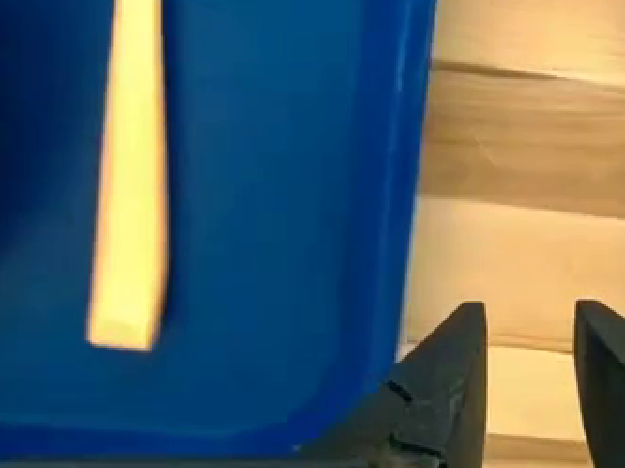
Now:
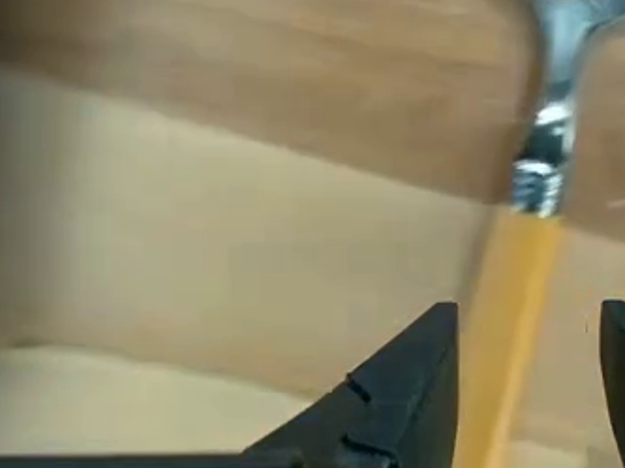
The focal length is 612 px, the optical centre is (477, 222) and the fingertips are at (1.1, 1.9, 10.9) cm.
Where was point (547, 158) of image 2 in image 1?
out of view
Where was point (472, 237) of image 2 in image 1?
out of view
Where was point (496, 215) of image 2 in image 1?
out of view
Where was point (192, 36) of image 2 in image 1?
[498, 159]
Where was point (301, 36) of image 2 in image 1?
[555, 148]
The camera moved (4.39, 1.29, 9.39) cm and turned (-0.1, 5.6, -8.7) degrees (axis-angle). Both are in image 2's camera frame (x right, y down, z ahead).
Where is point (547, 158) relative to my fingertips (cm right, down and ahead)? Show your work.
Same point in image 1: out of view, so can't triangulate
Estimated depth ≈ 12.9 cm
Right of the camera = (x - centre x) × depth / focal length = (547 - 477) × 12.9 / 612 = 1.5 cm
Down from the camera = (y - centre y) × depth / focal length = (158 - 222) × 12.9 / 612 = -1.3 cm
From the fingertips = (right, down, depth) - fingertips = (1.5, -1.3, 12.9) - (1.1, 1.9, 10.9) = (0.4, -3.2, 2.0) cm
Between the fingers? no
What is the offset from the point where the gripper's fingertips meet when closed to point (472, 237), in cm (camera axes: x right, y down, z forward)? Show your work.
Same point in image 1: out of view, so can't triangulate
Estimated depth ≈ 13.6 cm
Right of the camera = (x - centre x) × depth / focal length = (472 - 477) × 13.6 / 612 = -0.1 cm
Down from the camera = (y - centre y) × depth / focal length = (237 - 222) × 13.6 / 612 = 0.3 cm
From the fingertips = (right, down, depth) - fingertips = (-0.1, 0.3, 13.6) - (1.1, 1.9, 10.9) = (-1.2, -1.6, 2.7) cm
Between the fingers? no
